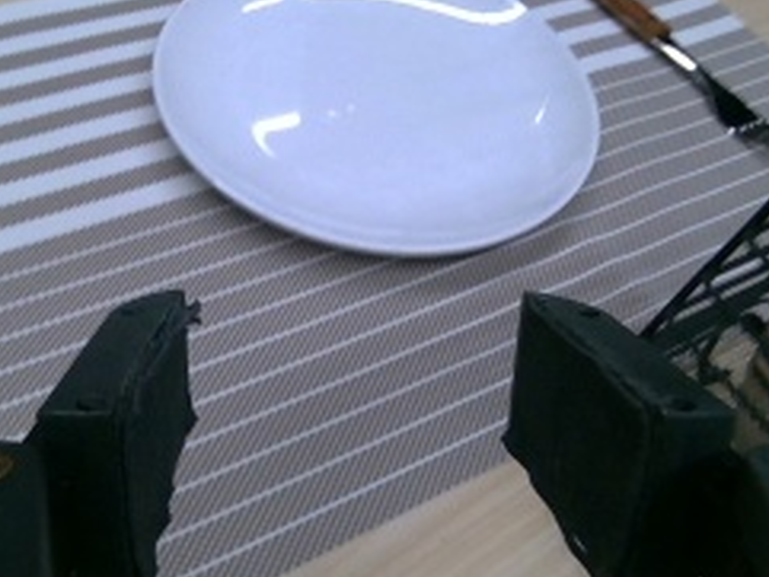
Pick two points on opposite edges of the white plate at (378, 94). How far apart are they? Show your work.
Real span: about 19.8 cm
Edges: (161, 37), (592, 167)
Apparent span = sqrt((592 - 161)^2 + (167 - 37)^2) = 450 px
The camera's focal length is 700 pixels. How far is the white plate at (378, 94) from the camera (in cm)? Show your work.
Depth = focal length * real span / apparent span = 700 * 19.8 / 450 = 30.8 cm
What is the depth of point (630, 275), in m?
0.29
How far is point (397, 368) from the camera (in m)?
0.25
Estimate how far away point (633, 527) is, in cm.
7.3
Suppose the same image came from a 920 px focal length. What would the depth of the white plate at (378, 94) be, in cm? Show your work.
Depth = focal length * real span / apparent span = 920 * 19.8 / 450 = 40.5 cm
